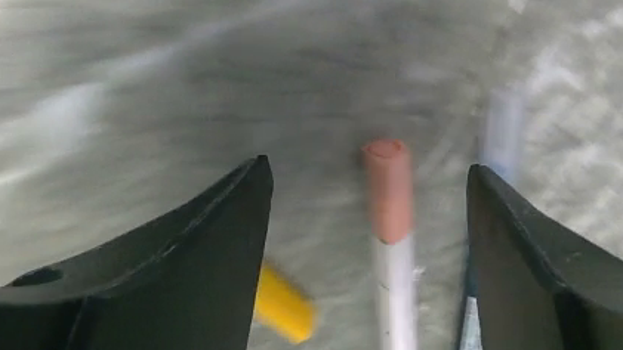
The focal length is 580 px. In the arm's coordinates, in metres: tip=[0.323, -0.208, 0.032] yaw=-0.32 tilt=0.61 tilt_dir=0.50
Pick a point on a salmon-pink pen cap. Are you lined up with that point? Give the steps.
Salmon-pink pen cap: at (386, 155)
Spot straight below the gripper: (341, 140)
Gap right in the picture ~ 0.012 m
Gap up in the picture ~ -0.003 m
Picture right, in the arm's axes = (cos(yaw), sin(yaw)) = (cos(-0.32), sin(-0.32)) = (0.949, -0.315)
Picture up, in the arm's axes = (-sin(yaw), cos(yaw)) = (0.315, 0.949)
Move = gap right * picture right + gap up * picture up = 0.012 * (0.949, -0.315) + (-0.003) * (0.315, 0.949) = (0.010, -0.007) m
Goal = tip + move = (0.323, -0.208) + (0.010, -0.007) = (0.333, -0.215) m
Distance to move = sqrt(0.010**2 + (-0.007)**2) = 0.012 m
Lined up (within 0.02 m)? 0.012 < 0.02, so yes
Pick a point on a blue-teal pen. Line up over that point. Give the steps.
Blue-teal pen: at (502, 136)
Spot straight below the gripper: (341, 140)
Gap right in the picture ~ 0.053 m
Gap up in the picture ~ -0.009 m
Picture right, in the arm's axes = (cos(yaw), sin(yaw)) = (cos(-0.32), sin(-0.32)) = (0.949, -0.315)
Picture up, in the arm's axes = (-sin(yaw), cos(yaw)) = (0.315, 0.949)
Move = gap right * picture right + gap up * picture up = 0.053 * (0.949, -0.315) + (-0.009) * (0.315, 0.949) = (0.047, -0.025) m
Goal = tip + move = (0.323, -0.208) + (0.047, -0.025) = (0.370, -0.233) m
Distance to move = sqrt(0.047**2 + (-0.025)**2) = 0.053 m
Lined up before moving (within 0.02 m)? 0.053 >= 0.02, so no
